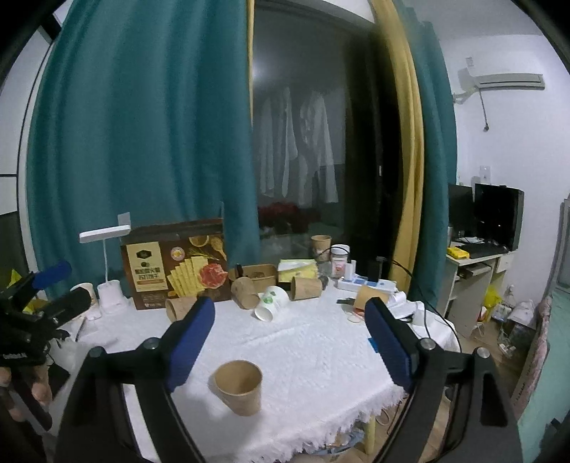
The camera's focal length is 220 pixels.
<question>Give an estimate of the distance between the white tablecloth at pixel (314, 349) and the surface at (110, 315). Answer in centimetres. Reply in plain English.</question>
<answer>The distance separating the white tablecloth at pixel (314, 349) and the surface at (110, 315) is roughly 62.5 centimeters.</answer>
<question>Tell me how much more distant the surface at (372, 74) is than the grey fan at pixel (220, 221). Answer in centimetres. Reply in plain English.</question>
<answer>The camera can't see the grey fan from here.</answer>
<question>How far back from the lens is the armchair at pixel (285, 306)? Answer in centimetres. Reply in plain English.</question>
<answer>The camera can't see the armchair from here.</answer>
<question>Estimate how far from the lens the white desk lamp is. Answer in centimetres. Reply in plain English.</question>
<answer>From the look of it, the white desk lamp is 42.1 centimeters from the camera.</answer>
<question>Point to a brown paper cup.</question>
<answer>(239, 387)</answer>
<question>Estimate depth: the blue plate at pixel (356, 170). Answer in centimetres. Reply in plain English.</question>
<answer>I can't find the blue plate in this picture.</answer>
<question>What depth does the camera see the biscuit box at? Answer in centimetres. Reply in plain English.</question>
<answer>The biscuit box is at a depth of 57.8 centimeters.</answer>
